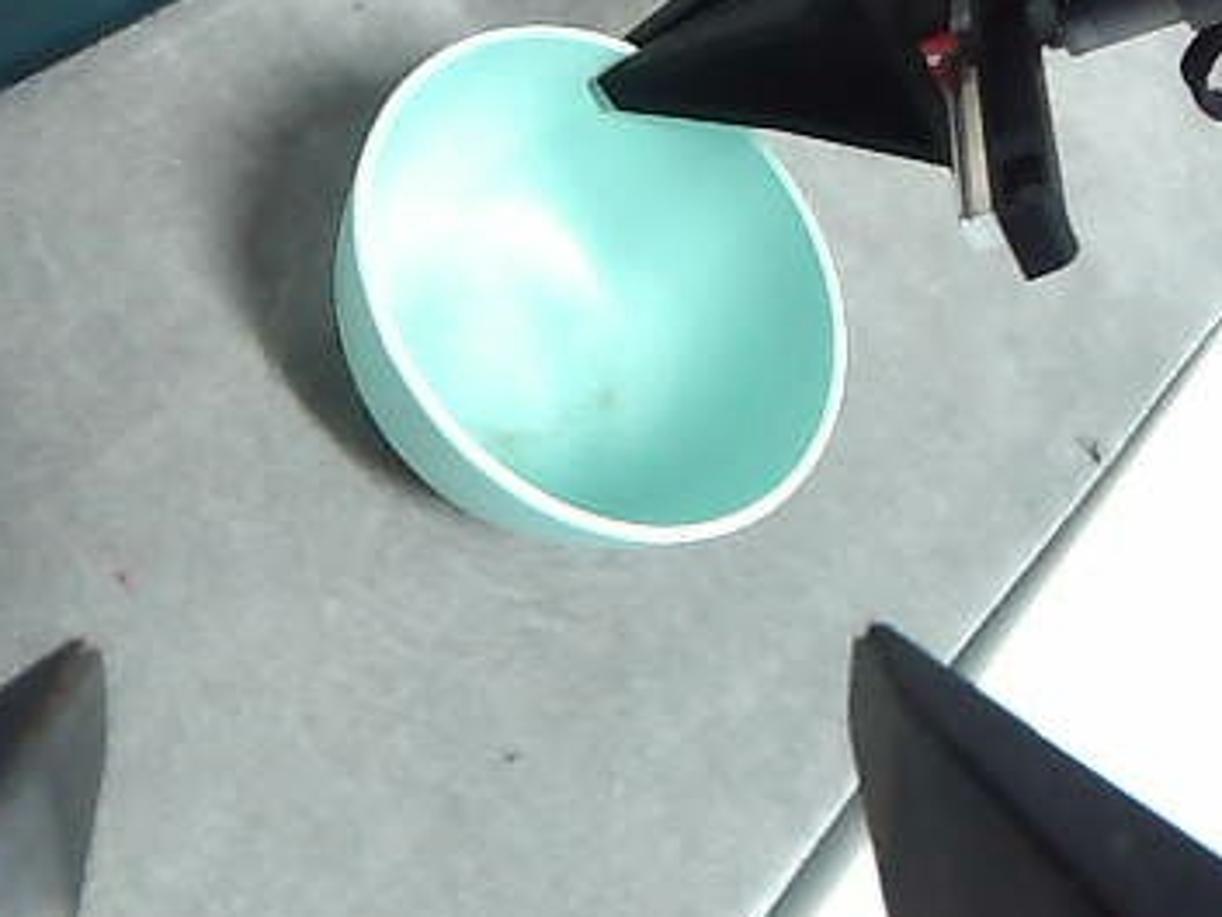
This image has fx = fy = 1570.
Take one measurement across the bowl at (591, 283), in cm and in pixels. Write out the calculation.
True size ≈ 11.6 cm
Opposite edges: (334, 251), (846, 324)
Size in the image = √((846 - 334)² + (324 - 251)²) = 517 px
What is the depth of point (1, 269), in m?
0.337
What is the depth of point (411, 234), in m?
0.376
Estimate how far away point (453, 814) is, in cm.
33.3
